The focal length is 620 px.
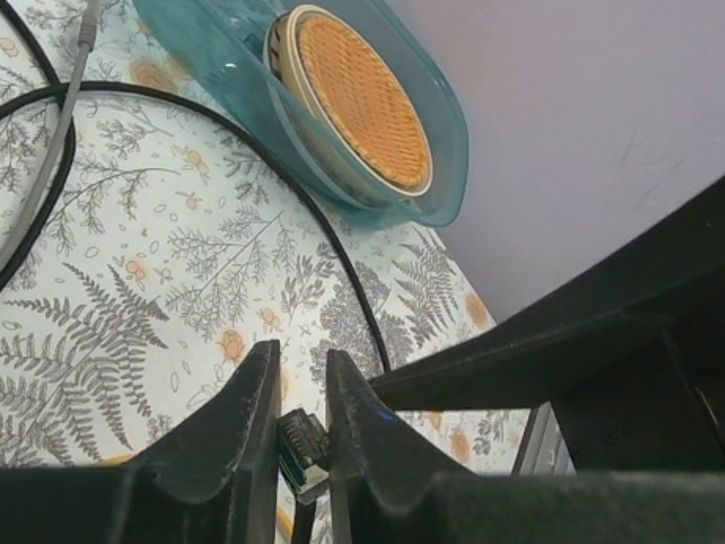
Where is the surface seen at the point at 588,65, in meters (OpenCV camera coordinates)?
(0.218, -0.199, 0.618)

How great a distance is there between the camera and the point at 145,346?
1.173 ft

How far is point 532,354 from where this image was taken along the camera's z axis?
0.568ft

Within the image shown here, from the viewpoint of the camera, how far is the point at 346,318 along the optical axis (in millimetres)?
513

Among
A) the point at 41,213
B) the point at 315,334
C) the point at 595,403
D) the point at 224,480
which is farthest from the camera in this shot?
the point at 315,334

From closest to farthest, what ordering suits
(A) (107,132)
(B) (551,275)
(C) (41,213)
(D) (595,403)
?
(D) (595,403), (C) (41,213), (A) (107,132), (B) (551,275)

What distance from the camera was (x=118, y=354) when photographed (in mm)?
342

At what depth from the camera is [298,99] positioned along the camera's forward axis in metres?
0.489

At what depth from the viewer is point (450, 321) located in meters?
0.640

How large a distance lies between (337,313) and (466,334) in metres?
0.197

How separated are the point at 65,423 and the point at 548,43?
553 millimetres

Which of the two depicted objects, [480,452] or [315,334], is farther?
[480,452]

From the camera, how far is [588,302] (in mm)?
170

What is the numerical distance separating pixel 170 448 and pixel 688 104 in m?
0.637

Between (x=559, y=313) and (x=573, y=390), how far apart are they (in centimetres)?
4.8

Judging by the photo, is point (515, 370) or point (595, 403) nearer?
point (515, 370)

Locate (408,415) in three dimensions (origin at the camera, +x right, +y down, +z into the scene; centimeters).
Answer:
(3.8, 12.1, 52.1)

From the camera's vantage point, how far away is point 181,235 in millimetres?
415

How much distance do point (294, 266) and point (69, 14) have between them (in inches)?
9.58

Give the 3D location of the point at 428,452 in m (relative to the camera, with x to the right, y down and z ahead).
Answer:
(0.009, 0.025, 0.085)

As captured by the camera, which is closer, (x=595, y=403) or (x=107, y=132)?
(x=595, y=403)

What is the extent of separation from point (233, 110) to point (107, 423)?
27.7 cm

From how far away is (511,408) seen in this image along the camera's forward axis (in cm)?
20.6
